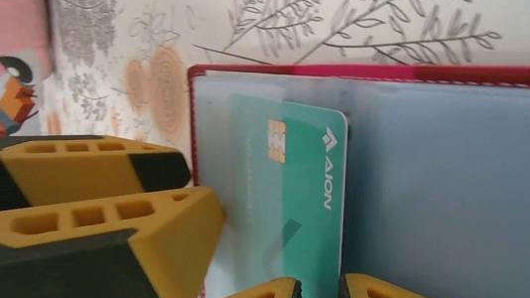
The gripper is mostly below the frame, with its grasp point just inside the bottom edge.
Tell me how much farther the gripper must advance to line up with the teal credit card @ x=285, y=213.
about 1.7 centimeters
